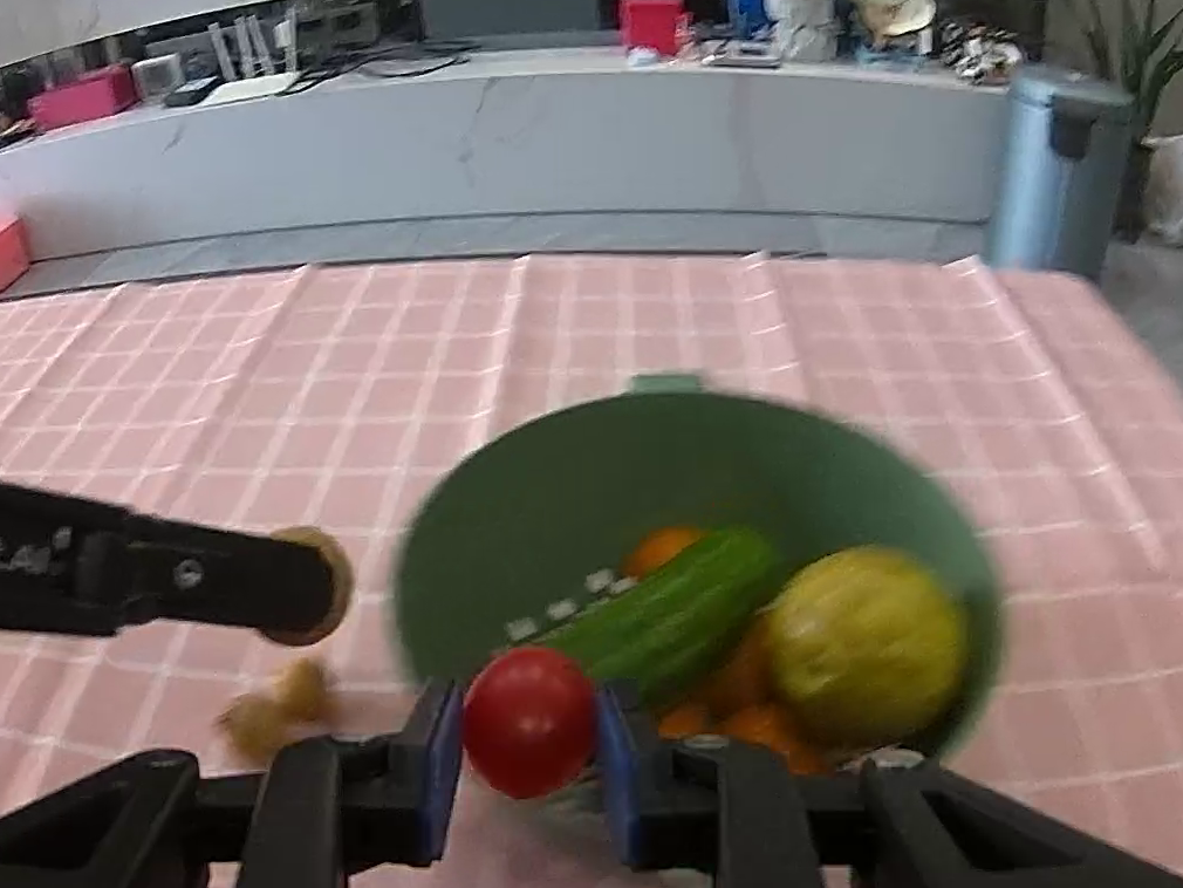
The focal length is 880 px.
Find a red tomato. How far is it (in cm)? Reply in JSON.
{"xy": [528, 719], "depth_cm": 14.5}
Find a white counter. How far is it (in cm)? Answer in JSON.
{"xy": [489, 135], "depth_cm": 169.5}
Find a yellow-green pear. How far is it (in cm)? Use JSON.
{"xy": [869, 644], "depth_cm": 23.4}
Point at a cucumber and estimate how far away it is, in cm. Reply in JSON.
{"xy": [676, 609], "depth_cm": 26.0}
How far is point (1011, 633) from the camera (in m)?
0.336
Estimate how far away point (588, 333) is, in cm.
55.4
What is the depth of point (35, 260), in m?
1.957
